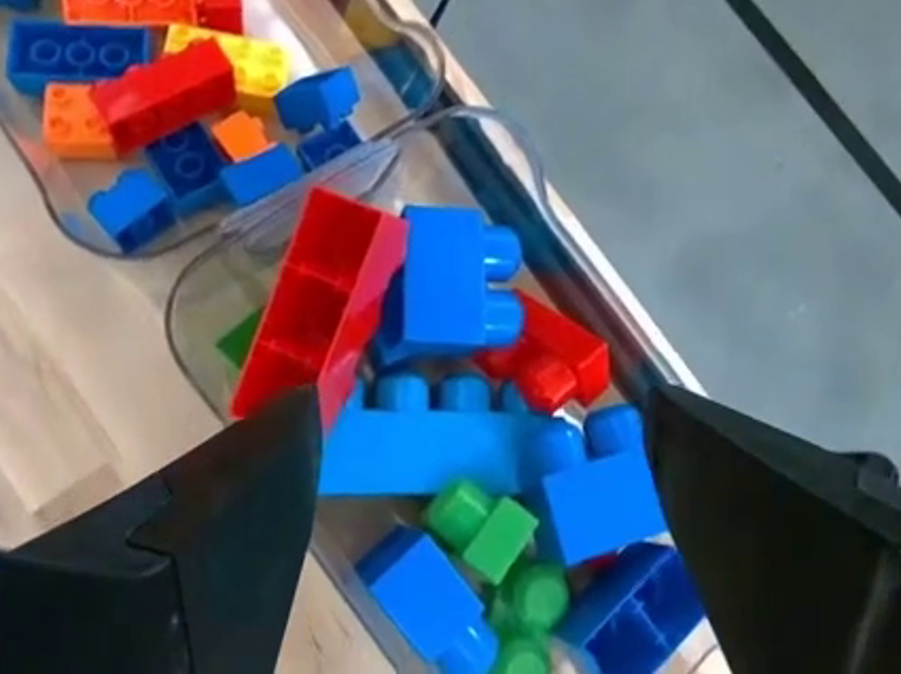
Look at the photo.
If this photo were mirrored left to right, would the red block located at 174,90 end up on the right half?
yes
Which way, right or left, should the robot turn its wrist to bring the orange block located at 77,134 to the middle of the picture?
left
